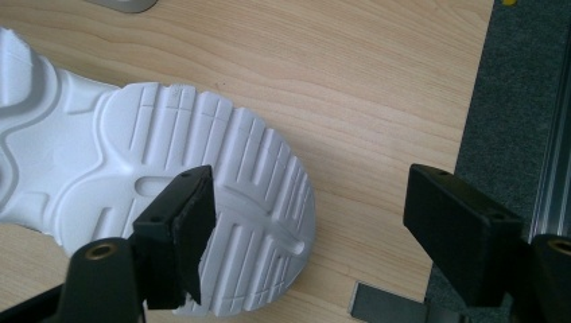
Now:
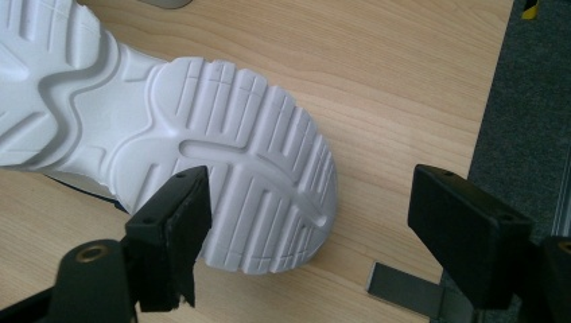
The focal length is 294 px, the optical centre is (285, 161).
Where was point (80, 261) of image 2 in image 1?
on the gripper
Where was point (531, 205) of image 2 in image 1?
[513, 191]
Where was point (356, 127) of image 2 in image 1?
[335, 139]
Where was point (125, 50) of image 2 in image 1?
[67, 77]
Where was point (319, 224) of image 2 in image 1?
[297, 251]
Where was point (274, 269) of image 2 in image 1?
[248, 307]
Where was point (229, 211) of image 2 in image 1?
hidden
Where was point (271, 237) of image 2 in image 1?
[243, 274]
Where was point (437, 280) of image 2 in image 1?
[421, 298]
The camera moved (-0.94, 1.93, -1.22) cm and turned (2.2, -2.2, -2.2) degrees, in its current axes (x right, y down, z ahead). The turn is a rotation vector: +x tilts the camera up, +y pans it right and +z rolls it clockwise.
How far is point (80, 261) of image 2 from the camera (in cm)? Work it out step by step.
Match in image 1: it moves with the camera, so can't triangulate
Estimated depth ≈ 6.0 cm
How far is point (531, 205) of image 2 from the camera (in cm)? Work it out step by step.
Match in image 1: (513, 191)
Lens distortion: small
Without the rotation = (513, 191) rotated by (-2.2, 2.2, 2.2) degrees = (531, 213)
Disparity in y = 213 - 205 = 8 px, too small to triangulate
Estimated depth ≈ 82.6 cm
